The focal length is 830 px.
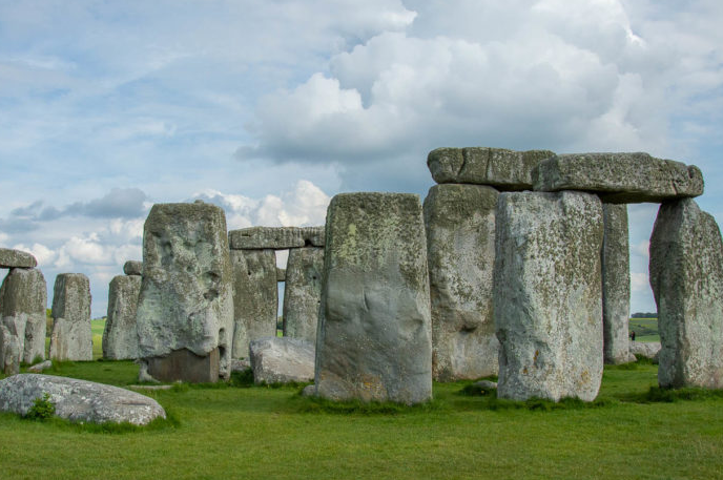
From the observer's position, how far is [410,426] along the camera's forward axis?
956 centimetres

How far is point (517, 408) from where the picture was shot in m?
10.6

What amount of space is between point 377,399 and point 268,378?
4.26m

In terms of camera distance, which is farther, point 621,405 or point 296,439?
point 621,405

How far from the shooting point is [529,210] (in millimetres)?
10917

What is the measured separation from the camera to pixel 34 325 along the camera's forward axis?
21.1m

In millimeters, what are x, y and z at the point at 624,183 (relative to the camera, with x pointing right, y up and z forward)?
(3532, 759, 11242)

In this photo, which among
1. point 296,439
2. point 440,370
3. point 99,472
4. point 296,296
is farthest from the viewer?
point 296,296

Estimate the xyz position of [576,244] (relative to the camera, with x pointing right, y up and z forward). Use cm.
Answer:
(281, -6, 1093)

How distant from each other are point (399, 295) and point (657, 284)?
13.2ft

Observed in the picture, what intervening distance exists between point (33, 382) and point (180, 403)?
2.63 metres

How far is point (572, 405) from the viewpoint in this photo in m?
10.6

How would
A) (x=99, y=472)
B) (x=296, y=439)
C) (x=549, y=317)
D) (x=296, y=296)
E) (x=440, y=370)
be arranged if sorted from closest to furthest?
(x=99, y=472), (x=296, y=439), (x=549, y=317), (x=440, y=370), (x=296, y=296)

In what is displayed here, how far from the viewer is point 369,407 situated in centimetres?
1045

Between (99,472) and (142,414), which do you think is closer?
(99,472)

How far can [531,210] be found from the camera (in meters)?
10.9

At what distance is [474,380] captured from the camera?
50.7 feet

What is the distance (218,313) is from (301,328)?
8756 millimetres

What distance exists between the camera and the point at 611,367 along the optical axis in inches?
721

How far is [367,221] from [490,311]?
5523mm

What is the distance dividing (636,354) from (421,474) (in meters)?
14.5

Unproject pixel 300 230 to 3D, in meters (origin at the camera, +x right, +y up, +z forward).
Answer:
(-1.79, 0.27, 24.01)

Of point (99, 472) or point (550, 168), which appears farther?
point (550, 168)
